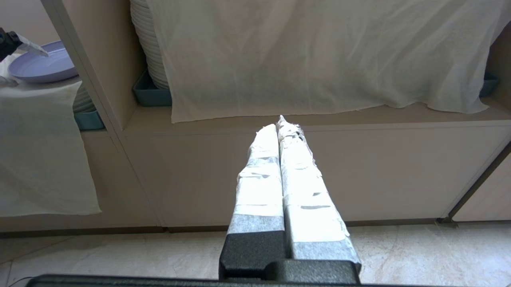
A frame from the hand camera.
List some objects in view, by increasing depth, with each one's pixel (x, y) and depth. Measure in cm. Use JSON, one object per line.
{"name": "blue plastic tray", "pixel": [92, 120], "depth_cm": 48.9}
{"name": "white cloth", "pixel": [221, 58], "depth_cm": 49.6}
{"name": "white cloth", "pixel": [44, 167], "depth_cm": 52.3}
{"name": "blue plastic tray", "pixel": [491, 81], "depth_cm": 53.8}
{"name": "blue plastic tray", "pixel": [146, 93], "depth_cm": 54.4}
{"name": "purple plate", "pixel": [29, 67], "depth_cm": 55.5}

